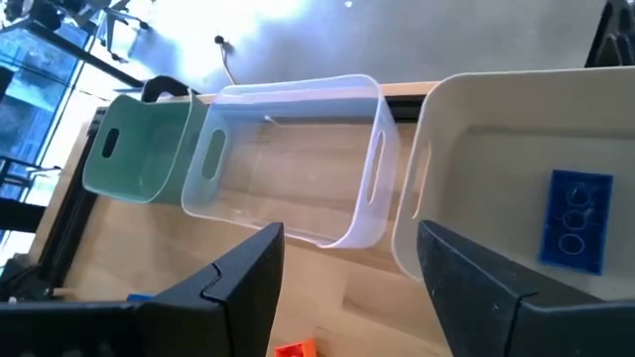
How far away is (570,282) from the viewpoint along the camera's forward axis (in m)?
0.22

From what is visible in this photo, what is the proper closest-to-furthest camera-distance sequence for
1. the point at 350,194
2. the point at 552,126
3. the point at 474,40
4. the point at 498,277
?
1. the point at 498,277
2. the point at 552,126
3. the point at 350,194
4. the point at 474,40

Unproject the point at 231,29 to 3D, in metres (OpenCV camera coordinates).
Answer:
(-0.593, -0.972, 2.067)

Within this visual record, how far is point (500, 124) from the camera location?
0.848 ft

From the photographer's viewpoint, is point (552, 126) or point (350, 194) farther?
point (350, 194)

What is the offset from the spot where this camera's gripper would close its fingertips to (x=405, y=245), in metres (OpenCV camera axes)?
(0.045, 0.026, 0.110)

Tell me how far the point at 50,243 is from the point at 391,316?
2.045 feet

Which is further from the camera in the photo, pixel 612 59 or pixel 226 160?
pixel 226 160

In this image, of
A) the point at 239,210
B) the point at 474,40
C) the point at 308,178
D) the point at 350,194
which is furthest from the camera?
the point at 474,40

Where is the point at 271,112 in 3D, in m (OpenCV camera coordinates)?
(-0.060, -0.078, 0.373)

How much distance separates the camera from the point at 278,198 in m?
0.37

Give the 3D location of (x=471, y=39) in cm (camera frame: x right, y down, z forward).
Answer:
(57.4, -54.6, 124.1)

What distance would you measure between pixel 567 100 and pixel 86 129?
80.4 cm

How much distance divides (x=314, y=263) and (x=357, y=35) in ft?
4.73

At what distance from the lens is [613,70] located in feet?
0.57

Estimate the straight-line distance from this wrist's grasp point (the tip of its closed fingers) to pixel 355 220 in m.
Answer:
0.12

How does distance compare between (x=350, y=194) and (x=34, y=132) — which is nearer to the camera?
(x=350, y=194)

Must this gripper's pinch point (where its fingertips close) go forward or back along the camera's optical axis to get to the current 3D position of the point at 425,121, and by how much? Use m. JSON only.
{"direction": "forward", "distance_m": 0.116}

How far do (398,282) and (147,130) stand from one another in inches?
17.61

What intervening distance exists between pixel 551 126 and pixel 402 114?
0.12 metres

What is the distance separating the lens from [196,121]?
0.38m

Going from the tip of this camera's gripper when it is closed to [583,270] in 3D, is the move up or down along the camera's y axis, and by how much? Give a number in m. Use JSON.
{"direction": "down", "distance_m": 0.038}

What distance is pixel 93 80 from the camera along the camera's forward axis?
9.159 ft

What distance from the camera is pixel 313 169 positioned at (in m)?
0.36

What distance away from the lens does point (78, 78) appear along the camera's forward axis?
2.75m

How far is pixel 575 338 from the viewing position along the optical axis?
1.85 inches

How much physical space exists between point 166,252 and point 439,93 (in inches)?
15.78
